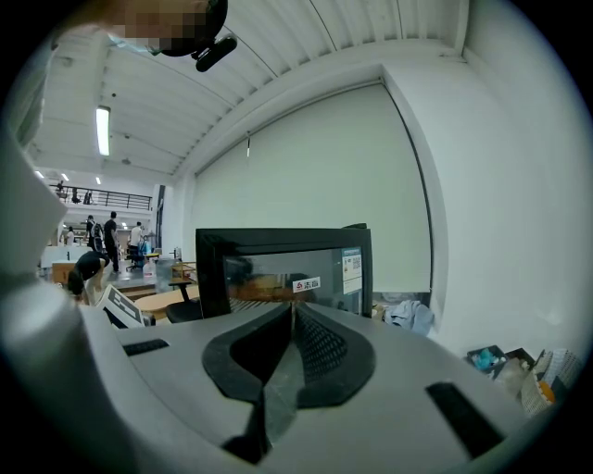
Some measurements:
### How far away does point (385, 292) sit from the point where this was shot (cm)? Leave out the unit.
93.6

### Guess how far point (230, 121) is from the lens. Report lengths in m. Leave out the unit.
1.546

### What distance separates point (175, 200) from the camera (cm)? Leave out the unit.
267.1

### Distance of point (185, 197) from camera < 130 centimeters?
no

